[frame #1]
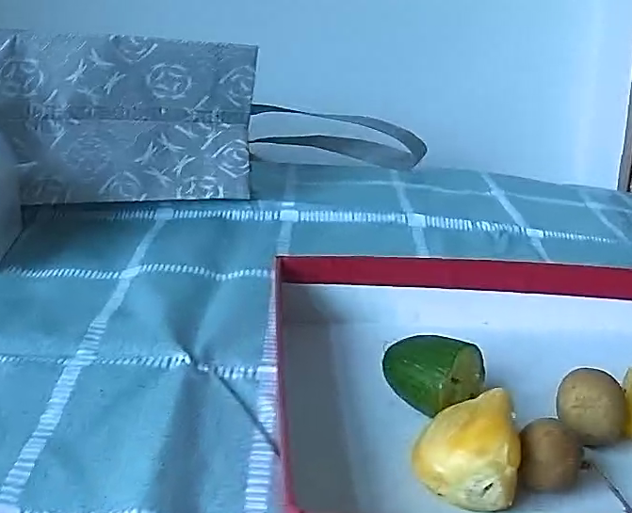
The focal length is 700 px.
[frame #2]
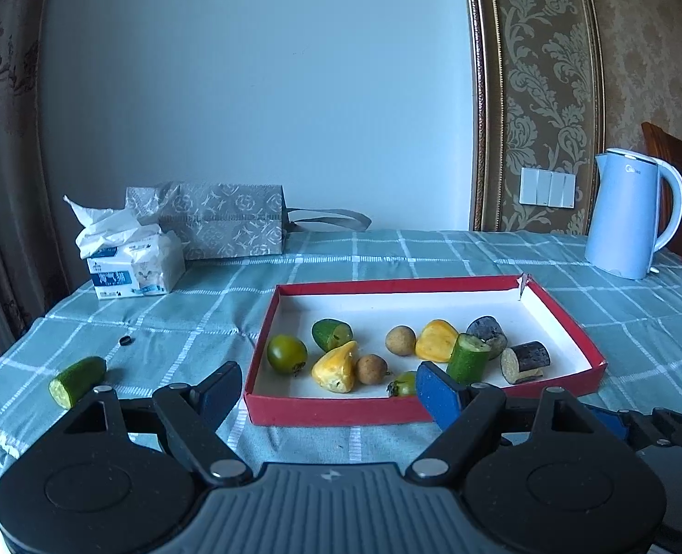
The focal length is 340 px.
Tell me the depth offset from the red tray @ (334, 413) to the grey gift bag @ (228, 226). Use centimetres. 31.9 cm more distance.
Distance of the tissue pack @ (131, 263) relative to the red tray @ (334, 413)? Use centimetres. Just about 36.2 cm.
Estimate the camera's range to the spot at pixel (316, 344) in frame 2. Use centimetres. The camera is 34.0 cm from the spot at pixel (316, 344) in frame 2.
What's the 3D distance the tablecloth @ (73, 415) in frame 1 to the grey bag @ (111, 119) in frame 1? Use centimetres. ~29.4 cm
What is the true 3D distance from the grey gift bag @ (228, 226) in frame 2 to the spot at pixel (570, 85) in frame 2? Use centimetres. It's about 88.0 cm.
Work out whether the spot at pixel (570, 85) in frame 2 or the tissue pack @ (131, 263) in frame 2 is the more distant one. Farther: the spot at pixel (570, 85) in frame 2
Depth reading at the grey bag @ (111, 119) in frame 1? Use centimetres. 50.5 cm, roughly.
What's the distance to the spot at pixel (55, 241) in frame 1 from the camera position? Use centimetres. The spot at pixel (55, 241) in frame 1 sits about 45.5 cm away.
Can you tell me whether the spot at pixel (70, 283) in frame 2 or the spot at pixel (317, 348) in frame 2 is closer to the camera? The spot at pixel (317, 348) in frame 2 is closest.
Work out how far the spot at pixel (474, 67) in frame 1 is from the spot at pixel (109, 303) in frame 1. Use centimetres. Estimated: 56.9 cm.
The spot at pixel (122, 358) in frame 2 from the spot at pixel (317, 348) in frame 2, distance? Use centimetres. Straight line: 21.4 cm.
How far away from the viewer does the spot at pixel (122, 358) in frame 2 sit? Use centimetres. Estimated at 31.2 cm.
